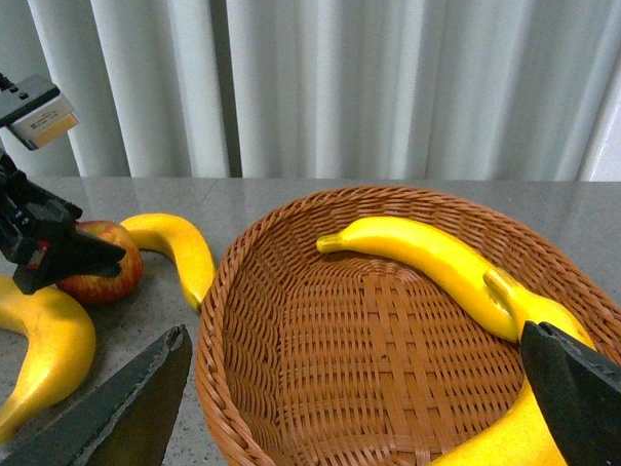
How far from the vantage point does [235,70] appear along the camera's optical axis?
0.560 m

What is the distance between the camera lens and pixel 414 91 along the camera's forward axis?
57.3cm

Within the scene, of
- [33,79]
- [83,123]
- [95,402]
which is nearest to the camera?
[95,402]

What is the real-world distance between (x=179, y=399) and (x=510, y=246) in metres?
0.320

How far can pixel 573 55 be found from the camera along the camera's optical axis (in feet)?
1.804

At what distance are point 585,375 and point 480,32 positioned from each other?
0.579 m

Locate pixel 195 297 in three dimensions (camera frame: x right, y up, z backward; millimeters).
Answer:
(-92, -51, -326)

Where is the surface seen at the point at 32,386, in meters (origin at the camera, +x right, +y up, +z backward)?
(-0.163, -0.090, -0.236)

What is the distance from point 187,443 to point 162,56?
0.540m

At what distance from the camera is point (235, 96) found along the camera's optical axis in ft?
1.899

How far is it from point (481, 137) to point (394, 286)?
36.1 centimetres

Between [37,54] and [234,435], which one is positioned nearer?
[234,435]

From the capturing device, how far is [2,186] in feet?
0.840

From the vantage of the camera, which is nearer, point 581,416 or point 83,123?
point 581,416

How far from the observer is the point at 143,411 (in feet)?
0.246

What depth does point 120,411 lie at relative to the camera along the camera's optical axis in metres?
0.069

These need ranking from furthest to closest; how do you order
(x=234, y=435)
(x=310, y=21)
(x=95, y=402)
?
(x=310, y=21)
(x=234, y=435)
(x=95, y=402)

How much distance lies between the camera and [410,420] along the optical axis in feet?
0.800

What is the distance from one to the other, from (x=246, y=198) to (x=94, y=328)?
279 mm

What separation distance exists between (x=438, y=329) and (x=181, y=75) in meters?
0.501

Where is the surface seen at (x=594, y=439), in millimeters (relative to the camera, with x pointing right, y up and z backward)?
(55, -40, -77)

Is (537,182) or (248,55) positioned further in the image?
(537,182)

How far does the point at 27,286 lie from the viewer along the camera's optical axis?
0.912 ft
